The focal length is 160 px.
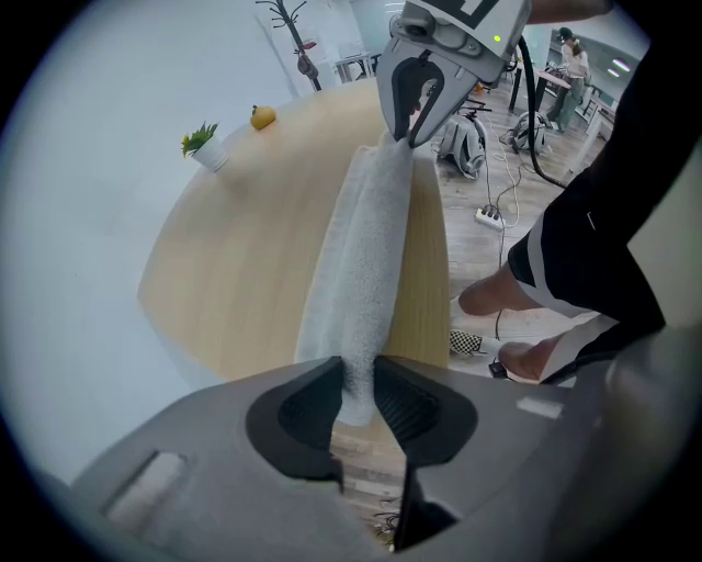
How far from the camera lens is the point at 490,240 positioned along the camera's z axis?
2.650ft

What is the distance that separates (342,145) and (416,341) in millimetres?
296

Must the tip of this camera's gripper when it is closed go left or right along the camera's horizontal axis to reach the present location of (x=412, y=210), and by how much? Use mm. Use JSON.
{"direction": "right", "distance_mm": 51}

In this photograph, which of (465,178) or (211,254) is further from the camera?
(465,178)

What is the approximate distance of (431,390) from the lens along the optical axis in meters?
0.061

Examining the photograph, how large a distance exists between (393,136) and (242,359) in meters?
0.307

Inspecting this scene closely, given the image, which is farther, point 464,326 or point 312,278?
point 464,326

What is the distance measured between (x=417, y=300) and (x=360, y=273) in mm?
50

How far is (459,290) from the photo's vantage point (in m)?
0.788

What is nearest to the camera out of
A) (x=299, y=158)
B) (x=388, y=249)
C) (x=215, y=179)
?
(x=388, y=249)

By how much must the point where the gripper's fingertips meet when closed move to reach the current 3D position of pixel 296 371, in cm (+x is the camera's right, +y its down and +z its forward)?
(-4.0, -0.1, -2.7)

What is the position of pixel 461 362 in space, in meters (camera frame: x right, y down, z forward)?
(0.515, 0.413, 0.667)

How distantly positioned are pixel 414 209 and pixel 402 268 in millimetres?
67

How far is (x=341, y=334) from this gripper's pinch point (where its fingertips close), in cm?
2.4

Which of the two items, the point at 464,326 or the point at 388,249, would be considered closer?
the point at 388,249

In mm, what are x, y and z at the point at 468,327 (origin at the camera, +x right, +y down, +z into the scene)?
(573, 252, 715)

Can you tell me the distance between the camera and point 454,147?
883mm

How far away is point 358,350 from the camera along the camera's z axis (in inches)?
4.50

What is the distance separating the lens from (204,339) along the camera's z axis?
0.571 feet

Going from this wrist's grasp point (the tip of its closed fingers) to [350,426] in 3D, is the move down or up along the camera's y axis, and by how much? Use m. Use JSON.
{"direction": "down", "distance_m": 0.063}

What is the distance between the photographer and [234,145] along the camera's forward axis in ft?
1.547

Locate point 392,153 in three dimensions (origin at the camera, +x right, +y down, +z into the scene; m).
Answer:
(0.043, -0.141, 0.159)

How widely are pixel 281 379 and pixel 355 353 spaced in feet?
0.189

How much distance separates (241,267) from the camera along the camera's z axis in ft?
0.629

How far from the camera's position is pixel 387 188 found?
14.8 cm

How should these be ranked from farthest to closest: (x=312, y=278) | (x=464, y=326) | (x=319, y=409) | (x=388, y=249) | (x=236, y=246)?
(x=464, y=326), (x=236, y=246), (x=312, y=278), (x=388, y=249), (x=319, y=409)

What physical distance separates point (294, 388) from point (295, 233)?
0.162 m
